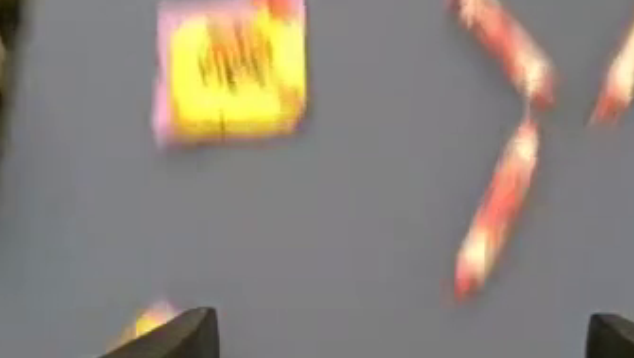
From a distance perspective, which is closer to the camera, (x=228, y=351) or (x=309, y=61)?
(x=228, y=351)

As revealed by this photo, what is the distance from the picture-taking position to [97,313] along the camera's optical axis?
275mm

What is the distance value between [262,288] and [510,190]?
11.1 centimetres

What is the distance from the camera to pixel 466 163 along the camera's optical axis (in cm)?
26.5

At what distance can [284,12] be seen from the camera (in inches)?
13.01

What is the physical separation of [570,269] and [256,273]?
13.0cm

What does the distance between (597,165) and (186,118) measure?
0.620 feet

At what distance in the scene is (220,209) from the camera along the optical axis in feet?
0.936

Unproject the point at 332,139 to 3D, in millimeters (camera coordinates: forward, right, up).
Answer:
(289, 8, 18)

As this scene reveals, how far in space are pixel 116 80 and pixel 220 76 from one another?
2.58 inches

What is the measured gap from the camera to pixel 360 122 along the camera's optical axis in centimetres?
28.9

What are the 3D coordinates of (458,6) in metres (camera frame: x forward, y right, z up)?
(0.302, 0.070, 0.084)

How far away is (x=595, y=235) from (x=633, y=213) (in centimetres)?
1.8

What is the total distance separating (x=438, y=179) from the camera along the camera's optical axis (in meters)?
0.265

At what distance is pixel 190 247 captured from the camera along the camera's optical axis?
28.0 cm

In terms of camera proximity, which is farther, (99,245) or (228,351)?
(99,245)

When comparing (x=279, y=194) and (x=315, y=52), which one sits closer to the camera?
(x=279, y=194)

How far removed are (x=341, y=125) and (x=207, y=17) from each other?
0.105 meters

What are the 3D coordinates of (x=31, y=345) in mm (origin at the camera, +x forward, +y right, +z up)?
(276, -128, -75)

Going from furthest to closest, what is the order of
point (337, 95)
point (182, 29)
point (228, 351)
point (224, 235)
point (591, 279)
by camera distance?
point (182, 29) → point (337, 95) → point (224, 235) → point (228, 351) → point (591, 279)

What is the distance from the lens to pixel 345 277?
0.254m

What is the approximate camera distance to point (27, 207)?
1.030ft

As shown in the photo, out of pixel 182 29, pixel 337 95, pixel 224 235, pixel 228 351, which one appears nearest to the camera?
pixel 228 351
